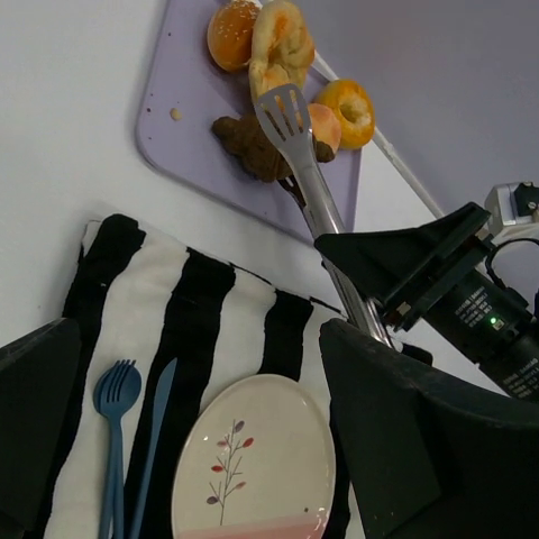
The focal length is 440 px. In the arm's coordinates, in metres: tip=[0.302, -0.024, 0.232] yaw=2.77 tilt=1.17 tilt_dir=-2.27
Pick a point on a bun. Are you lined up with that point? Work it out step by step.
Bun: pixel (229, 34)
Spot straight below the gripper: (33, 339)
Offset right in the picture ≈ 0.155 m
Offset up in the picture ≈ 0.297 m
Picture right, in the arm's axes = (cos(yaw), sin(yaw)) = (cos(2.77), sin(2.77)) = (-0.932, 0.363)
Picture up, in the arm's axes = (-sin(yaw), cos(yaw)) = (-0.363, -0.932)
Move = offset right × picture right + offset up × picture up = 0.155 × (-0.932, 0.363) + 0.297 × (-0.363, -0.932) = (-0.252, -0.221) m
Target = tip + move = (0.302, -0.024) + (-0.252, -0.221) = (0.050, -0.245) m
Distance to move = √((-0.252)² + (-0.221)²) = 0.335 m
Lined up (within 0.02 m)? 0.335 ≥ 0.02, so no
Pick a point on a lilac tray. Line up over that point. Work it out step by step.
Lilac tray: pixel (186, 83)
Spot straight below the gripper: (33, 339)
Offset right in the picture ≈ 0.128 m
Offset up in the picture ≈ 0.252 m
Picture right, in the arm's axes = (cos(yaw), sin(yaw)) = (cos(2.77), sin(2.77)) = (-0.932, 0.363)
Picture up, in the arm's axes = (-sin(yaw), cos(yaw)) = (-0.363, -0.932)
Move = offset right × picture right + offset up × picture up = 0.128 × (-0.932, 0.363) + 0.252 × (-0.363, -0.932) = (-0.211, -0.188) m
Target = tip + move = (0.302, -0.024) + (-0.211, -0.188) = (0.091, -0.212) m
Distance to move = √((-0.211)² + (-0.188)²) = 0.283 m
Already lined up (within 0.02 m)? 0.283 ≥ 0.02, so no
